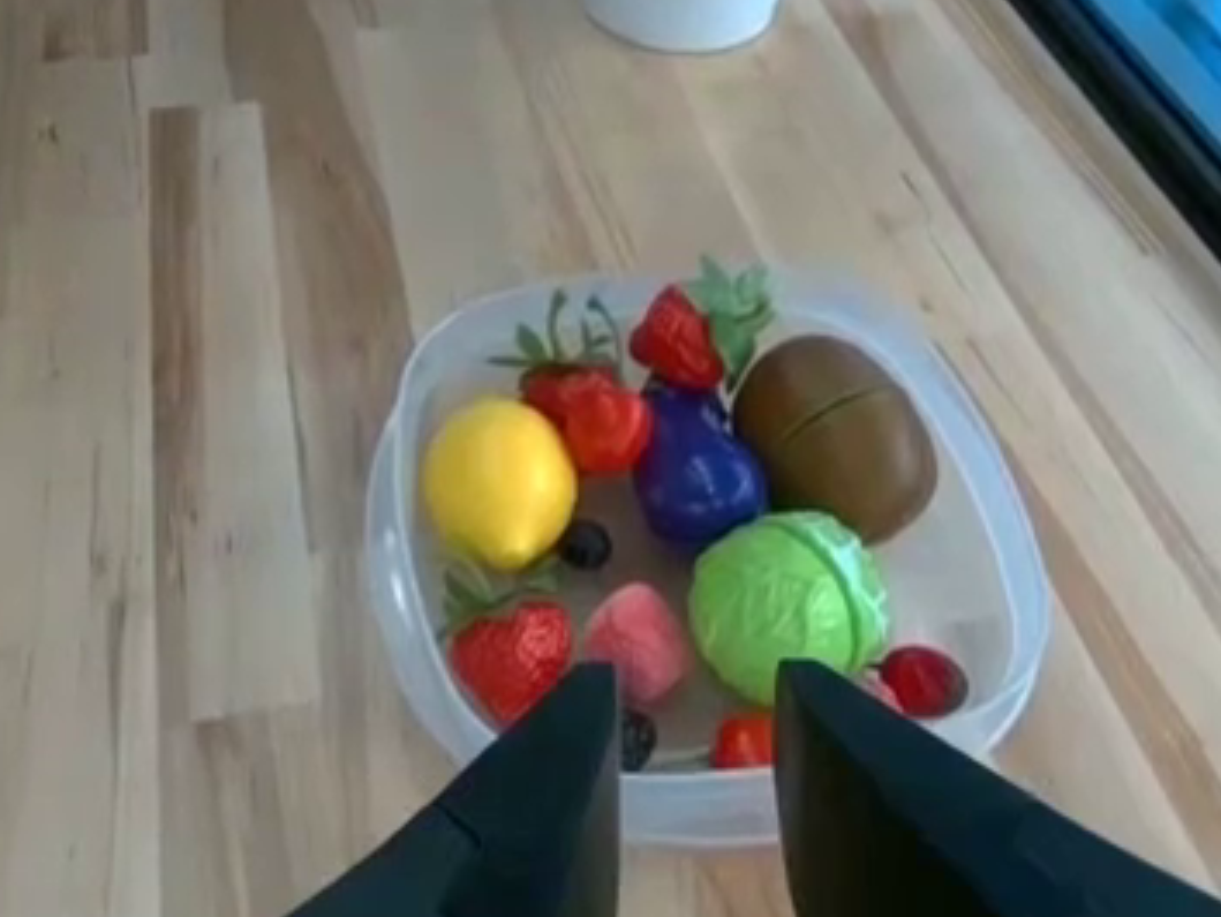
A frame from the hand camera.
From the brown kiwi located at x=838, y=427 to the lemon located at x=499, y=482 it is 3.7 in.
A ruler laid along the brown kiwi located at x=838, y=427 would read about 2.5 in.
Measured across, the brown kiwi located at x=838, y=427 comes to 1.8 in.
